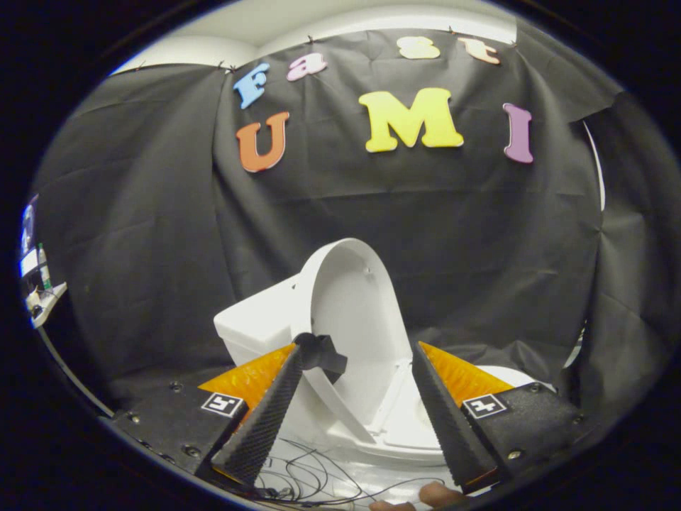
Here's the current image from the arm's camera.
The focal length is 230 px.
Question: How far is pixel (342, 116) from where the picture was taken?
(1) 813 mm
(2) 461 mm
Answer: (1) 813 mm

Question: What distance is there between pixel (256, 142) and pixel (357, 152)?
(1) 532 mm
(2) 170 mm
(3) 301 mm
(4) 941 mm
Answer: (1) 532 mm

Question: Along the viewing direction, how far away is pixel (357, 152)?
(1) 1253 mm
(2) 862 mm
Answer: (2) 862 mm

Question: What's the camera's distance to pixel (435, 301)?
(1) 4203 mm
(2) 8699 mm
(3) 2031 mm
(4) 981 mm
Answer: (4) 981 mm

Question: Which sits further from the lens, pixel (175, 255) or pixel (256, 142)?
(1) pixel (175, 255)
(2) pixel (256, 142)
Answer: (2) pixel (256, 142)

